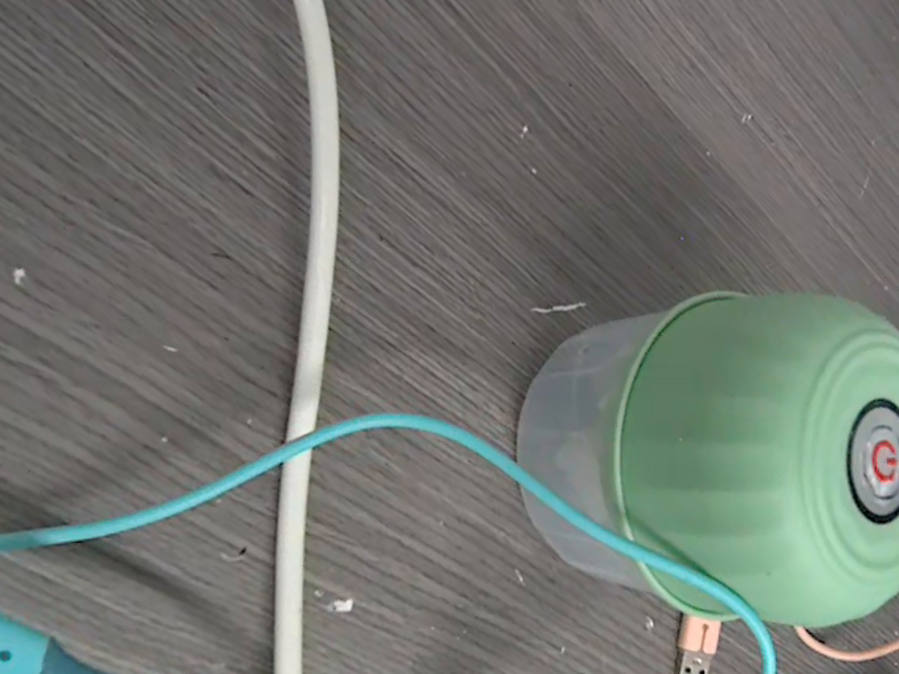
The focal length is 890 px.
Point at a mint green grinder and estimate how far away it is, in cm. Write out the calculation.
Location: (739, 423)
Opposite edges: (679, 559), (829, 297)
Span in pixels = sqrt((829 - 679)^2 + (559 - 297)^2) = 302 px
Physical span: about 7.2 cm
Distance = focal length * physical span / span in pixels = 890 * 7.2 / 302 = 21.2 cm
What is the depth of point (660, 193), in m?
0.329
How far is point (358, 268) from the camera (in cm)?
25.7
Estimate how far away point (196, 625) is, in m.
0.228
